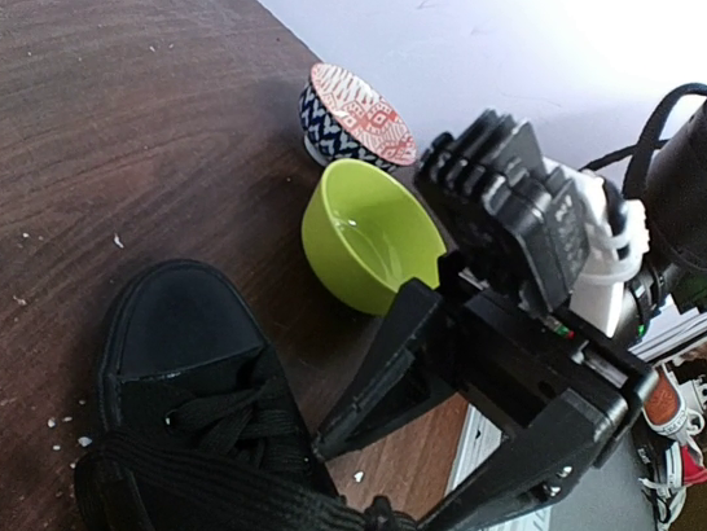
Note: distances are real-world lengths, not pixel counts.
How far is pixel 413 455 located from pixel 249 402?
151 millimetres

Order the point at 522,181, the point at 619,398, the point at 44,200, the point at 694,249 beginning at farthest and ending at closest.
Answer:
the point at 44,200
the point at 694,249
the point at 619,398
the point at 522,181

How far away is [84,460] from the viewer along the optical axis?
5.29 inches

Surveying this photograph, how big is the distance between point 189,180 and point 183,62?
13.6 cm

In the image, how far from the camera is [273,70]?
412mm

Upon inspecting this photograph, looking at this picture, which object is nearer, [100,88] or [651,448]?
[100,88]

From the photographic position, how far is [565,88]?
0.486m

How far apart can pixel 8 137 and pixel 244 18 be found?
0.341 metres

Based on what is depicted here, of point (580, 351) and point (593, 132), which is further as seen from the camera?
point (593, 132)

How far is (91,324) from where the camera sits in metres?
0.170

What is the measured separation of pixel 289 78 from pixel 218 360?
1.149 feet

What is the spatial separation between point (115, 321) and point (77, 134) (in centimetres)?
13.7

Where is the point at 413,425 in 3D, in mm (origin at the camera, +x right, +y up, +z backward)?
(40, -106, -274)

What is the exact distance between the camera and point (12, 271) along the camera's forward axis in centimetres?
15.4

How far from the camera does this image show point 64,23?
0.246 meters

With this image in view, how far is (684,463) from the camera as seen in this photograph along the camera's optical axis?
49.0 centimetres

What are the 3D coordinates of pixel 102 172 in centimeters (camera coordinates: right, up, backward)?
(-14.0, 5.4, -21.4)

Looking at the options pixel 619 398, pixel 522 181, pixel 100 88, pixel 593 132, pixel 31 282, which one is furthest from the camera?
pixel 593 132

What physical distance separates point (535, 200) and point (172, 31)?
0.375 m

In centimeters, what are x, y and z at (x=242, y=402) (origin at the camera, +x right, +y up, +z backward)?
(-4.0, -4.8, -14.7)

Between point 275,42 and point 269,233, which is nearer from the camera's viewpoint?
point 269,233

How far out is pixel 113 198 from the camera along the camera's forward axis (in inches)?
8.32

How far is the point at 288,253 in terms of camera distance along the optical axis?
28.3 cm
